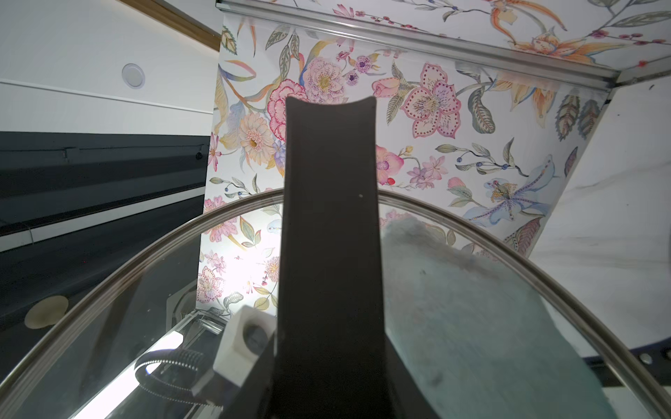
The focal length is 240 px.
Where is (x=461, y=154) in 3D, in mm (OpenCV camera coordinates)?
(342, -111, 596)

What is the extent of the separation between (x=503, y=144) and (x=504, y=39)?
21.0 cm

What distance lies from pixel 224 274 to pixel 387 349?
0.925 metres

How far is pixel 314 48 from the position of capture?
0.644 m

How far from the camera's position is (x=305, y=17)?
615 mm

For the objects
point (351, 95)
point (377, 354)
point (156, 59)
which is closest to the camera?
point (377, 354)

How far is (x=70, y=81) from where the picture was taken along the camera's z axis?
124.0 centimetres

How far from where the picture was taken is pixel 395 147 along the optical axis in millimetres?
638

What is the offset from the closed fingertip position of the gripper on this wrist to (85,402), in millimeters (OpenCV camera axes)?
(-117, 40, 18)

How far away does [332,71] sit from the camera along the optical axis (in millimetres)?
644

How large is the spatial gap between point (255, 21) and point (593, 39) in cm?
75.5

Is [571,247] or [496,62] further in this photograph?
[496,62]

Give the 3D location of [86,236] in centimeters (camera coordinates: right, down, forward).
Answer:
(-173.5, 23.8, 167.9)

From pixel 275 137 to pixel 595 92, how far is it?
0.771 metres

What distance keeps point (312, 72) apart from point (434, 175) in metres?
0.430

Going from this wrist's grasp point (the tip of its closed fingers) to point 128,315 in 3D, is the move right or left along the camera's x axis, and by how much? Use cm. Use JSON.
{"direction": "left", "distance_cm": 11.5}

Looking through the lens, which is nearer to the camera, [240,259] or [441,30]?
[441,30]

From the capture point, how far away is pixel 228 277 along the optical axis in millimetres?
881

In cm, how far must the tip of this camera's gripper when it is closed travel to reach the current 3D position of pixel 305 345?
2.9

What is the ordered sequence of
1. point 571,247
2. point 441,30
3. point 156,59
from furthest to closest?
point 156,59 → point 441,30 → point 571,247

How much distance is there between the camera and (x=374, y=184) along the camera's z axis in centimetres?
8.4

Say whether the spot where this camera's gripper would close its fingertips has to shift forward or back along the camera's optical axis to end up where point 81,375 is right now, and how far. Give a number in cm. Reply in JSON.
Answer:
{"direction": "forward", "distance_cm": 2.1}

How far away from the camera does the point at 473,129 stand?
0.577 m

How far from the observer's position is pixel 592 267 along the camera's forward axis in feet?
1.238

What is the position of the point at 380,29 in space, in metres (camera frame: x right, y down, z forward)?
(0.126, -0.386, 0.564)

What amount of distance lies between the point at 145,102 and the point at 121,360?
2.021m

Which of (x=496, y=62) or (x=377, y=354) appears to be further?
(x=496, y=62)
